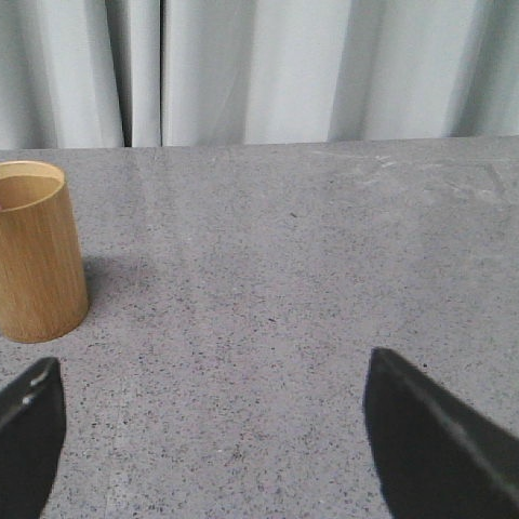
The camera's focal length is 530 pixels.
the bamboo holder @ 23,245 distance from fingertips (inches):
12
